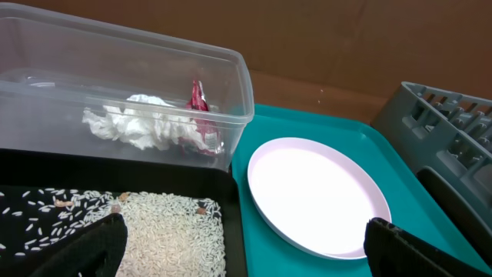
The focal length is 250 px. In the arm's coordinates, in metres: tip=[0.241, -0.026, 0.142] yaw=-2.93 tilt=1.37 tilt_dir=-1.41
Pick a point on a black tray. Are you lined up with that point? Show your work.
Black tray: pixel (33, 169)
Spot straight below the gripper: below the picture
Error right in the picture ≈ -0.174 m
Error up in the picture ≈ 0.112 m
Picture right, in the arm's axes = (cos(yaw), sin(yaw)) = (cos(-2.93), sin(-2.93)) = (-0.978, -0.210)
Picture up, in the arm's axes = (-sin(yaw), cos(yaw)) = (0.210, -0.978)
Move = error right × picture right + error up × picture up = -0.174 × (-0.978, -0.210) + 0.112 × (0.210, -0.978) = (0.194, -0.073) m
Target = tip + move = (0.241, -0.026) + (0.194, -0.073) = (0.435, -0.099) m
Length of the move = √(0.194² + (-0.073)²) = 0.207 m
Lined up (within 0.02 m)? 0.207 ≥ 0.02, so no
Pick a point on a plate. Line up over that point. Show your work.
Plate: pixel (318, 197)
Spot straight below the gripper: below the picture
Error right in the picture ≈ 0.133 m
Error up in the picture ≈ 0.153 m
Picture right, in the arm's axes = (cos(yaw), sin(yaw)) = (cos(-2.93), sin(-2.93)) = (-0.978, -0.210)
Picture up, in the arm's axes = (-sin(yaw), cos(yaw)) = (0.210, -0.978)
Move = error right × picture right + error up × picture up = 0.133 × (-0.978, -0.210) + 0.153 × (0.210, -0.978) = (-0.098, -0.178) m
Target = tip + move = (0.241, -0.026) + (-0.098, -0.178) = (0.143, -0.204) m
Length of the move = √((-0.098)² + (-0.178)²) = 0.203 m
Lined up before moving (within 0.02 m)? 0.203 ≥ 0.02, so no
